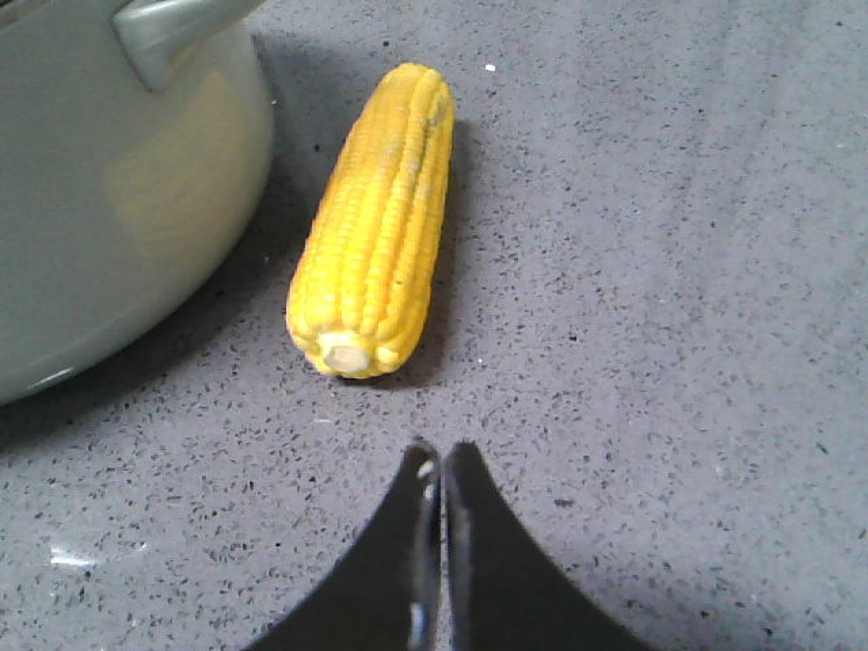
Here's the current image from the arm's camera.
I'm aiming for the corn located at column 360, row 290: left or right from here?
left
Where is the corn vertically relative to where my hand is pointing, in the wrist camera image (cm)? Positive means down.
-0.1
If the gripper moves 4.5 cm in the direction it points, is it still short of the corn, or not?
yep
